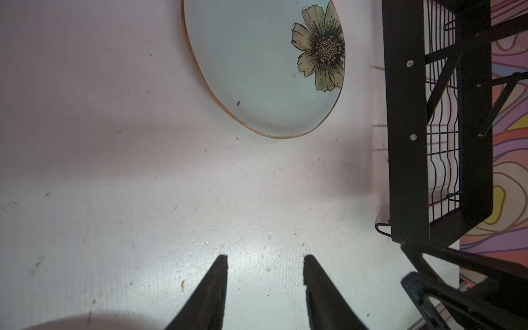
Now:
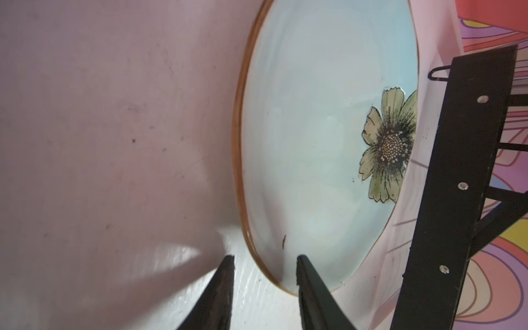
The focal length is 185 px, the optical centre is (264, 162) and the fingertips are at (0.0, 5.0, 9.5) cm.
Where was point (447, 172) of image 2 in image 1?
[397, 58]
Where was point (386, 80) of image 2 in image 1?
[301, 4]
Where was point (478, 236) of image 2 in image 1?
[432, 100]
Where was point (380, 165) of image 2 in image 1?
[321, 65]
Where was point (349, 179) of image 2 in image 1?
[290, 75]
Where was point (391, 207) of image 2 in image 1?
[338, 91]
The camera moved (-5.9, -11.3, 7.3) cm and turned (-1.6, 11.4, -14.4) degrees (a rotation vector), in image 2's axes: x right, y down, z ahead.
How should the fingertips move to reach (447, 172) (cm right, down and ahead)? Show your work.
Match in image 1: (397, 58)
Lens distortion: small
With the camera's turn undone = (397, 58) rotated by (1.6, -11.4, 14.4) degrees = (368, 93)
Parallax in x = 368 - 447 = -79 px
Pixels from centre = 368 - 264 = 104 px
Depth = (focal length * move right - pixels from centre * move ahead) / parallax = (185 * (-5.9) - 104 * 7.3) / (-79) = (-1091.5 - 759.2) / (-79) = -1850.7 / (-79) = 23.4 cm
Right of the camera = (x - centre x) * depth / focal length = (447 - 264) * 23.4 / 185 = 23.1 cm
Down from the camera = (y - centre y) * depth / focal length = (172 - 162) * 23.4 / 185 = 1.3 cm
From the fingertips = (right, down, depth) - fingertips = (23.1, 1.3, 23.4) - (0.0, 5.0, 9.5) = (23.1, -3.7, 13.9) cm
Between the fingers? no
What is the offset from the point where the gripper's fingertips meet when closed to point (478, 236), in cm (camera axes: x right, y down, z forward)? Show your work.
Match in image 1: (432, 100)
Lens distortion: small, but non-square pixels can throw off triangulation
Estimated depth: about 20.4 cm
Right of the camera: about 23.7 cm
Down from the camera: about 7.7 cm
From the fingertips = (right, down, depth) - fingertips = (23.7, 7.7, 20.4) - (0.0, 5.0, 9.5) = (23.7, 2.7, 10.9) cm
Between the fingers? no
